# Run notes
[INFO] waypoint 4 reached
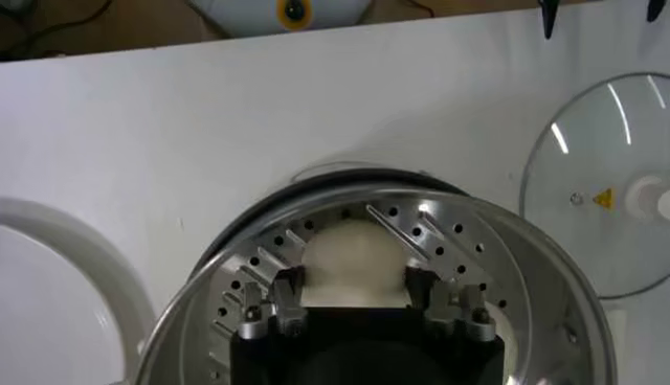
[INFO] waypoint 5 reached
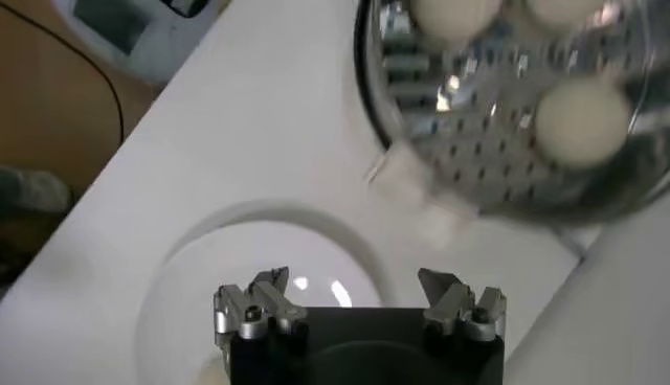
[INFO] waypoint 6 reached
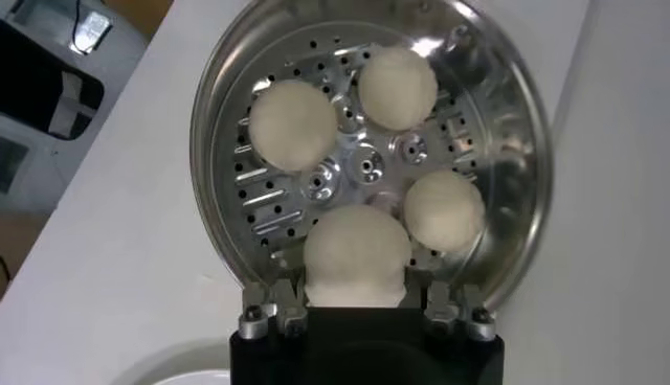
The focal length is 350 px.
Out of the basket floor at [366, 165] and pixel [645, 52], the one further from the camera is pixel [645, 52].
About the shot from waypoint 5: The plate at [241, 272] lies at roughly 439 mm from the camera.
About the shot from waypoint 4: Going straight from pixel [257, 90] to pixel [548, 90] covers 346 mm.
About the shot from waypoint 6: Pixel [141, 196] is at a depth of 412 mm.
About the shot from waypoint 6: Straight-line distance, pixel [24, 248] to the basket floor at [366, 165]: 1126 mm.
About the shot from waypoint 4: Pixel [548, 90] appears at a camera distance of 418 mm.
